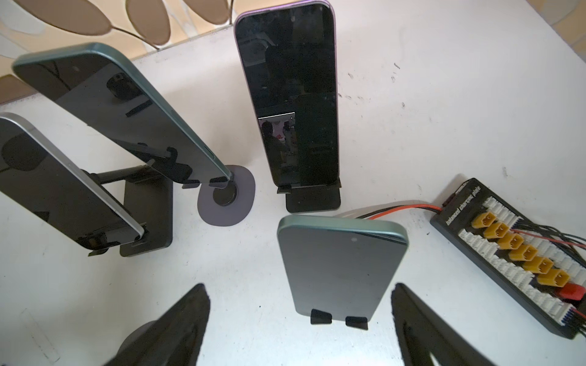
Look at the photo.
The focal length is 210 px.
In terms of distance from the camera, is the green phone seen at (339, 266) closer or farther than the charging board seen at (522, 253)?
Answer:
Closer
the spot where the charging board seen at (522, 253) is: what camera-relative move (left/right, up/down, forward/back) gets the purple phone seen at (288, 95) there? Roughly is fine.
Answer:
225 mm to the right; 132 mm down; 34 mm forward
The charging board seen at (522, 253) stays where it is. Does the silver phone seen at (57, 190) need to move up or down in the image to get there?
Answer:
Down
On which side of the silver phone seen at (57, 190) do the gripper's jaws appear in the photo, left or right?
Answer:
Right
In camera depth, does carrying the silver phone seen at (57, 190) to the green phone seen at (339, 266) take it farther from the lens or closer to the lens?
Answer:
Closer
